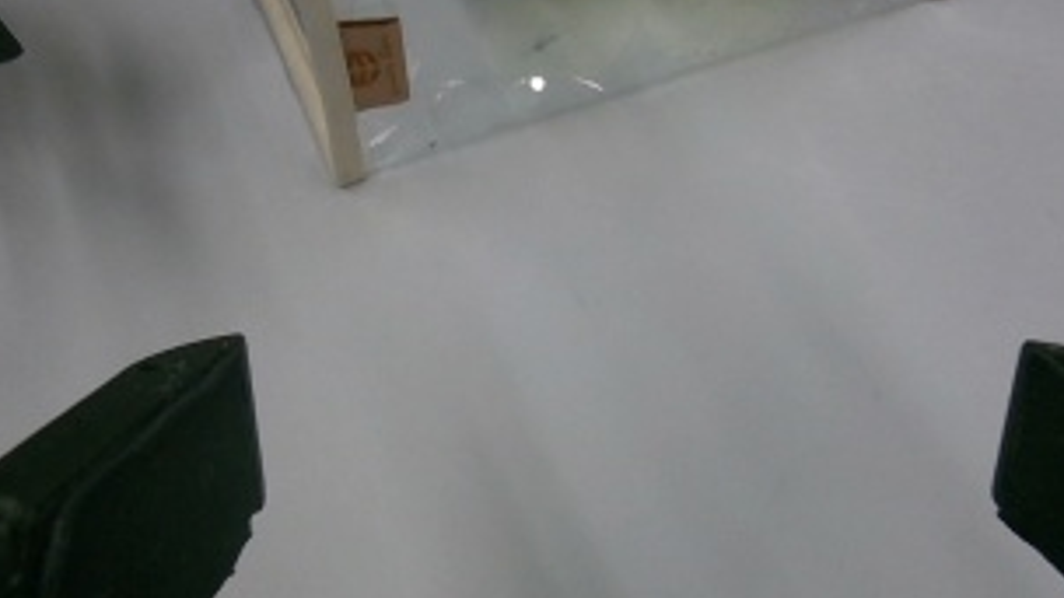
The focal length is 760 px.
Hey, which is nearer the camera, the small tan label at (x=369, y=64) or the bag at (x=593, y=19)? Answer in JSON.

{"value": "small tan label"}

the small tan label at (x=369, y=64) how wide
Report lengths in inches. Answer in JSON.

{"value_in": 0.6}

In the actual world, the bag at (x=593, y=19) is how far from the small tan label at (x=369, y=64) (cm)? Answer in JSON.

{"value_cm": 10.7}

